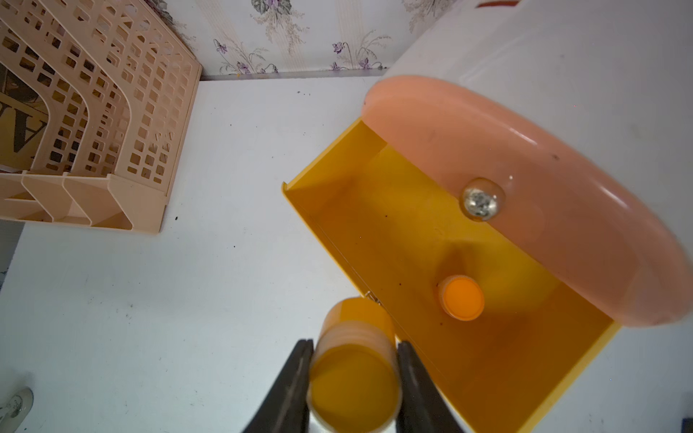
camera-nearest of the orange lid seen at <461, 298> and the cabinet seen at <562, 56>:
cabinet
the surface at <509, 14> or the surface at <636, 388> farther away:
surface at <636, 388>
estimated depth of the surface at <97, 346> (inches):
15
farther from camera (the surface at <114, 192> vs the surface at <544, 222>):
surface at <114, 192>
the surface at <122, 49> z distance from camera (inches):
14
